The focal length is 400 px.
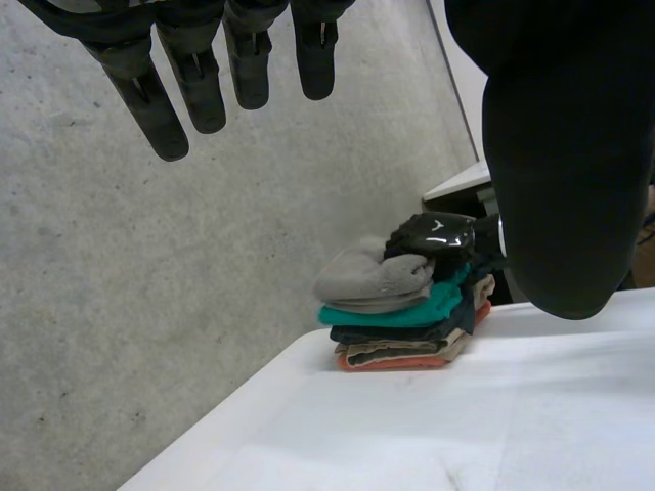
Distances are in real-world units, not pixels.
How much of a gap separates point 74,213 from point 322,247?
2.088 ft

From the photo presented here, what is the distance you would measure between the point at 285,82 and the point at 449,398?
974mm

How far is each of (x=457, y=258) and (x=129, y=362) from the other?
551 mm

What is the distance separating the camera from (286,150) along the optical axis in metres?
1.098

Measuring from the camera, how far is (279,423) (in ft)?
2.000

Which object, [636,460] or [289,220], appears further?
[289,220]

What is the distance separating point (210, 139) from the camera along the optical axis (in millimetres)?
894

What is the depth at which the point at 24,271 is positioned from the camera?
0.570 m

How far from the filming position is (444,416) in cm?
48.3

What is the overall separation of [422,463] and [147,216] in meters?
0.609

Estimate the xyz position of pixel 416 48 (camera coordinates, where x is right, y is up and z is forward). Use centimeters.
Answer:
(46.5, 106.7, 212.4)

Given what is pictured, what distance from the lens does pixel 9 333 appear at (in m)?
0.544

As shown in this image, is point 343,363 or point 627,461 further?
point 343,363

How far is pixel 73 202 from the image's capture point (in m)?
0.643

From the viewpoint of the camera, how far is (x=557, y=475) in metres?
0.350

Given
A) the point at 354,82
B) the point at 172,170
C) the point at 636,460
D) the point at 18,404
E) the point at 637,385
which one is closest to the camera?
the point at 636,460

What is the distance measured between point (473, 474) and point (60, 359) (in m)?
0.572

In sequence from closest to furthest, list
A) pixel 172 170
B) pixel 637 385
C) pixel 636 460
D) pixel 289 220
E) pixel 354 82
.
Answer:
pixel 636 460 < pixel 637 385 < pixel 172 170 < pixel 289 220 < pixel 354 82

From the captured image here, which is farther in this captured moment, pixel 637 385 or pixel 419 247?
pixel 419 247

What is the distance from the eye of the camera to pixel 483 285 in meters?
0.664

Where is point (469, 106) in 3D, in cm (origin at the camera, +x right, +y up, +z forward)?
(83.1, 84.1, 236.3)

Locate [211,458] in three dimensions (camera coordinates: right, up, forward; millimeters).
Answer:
(-172, -308, 584)

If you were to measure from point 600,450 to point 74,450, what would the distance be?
657 millimetres
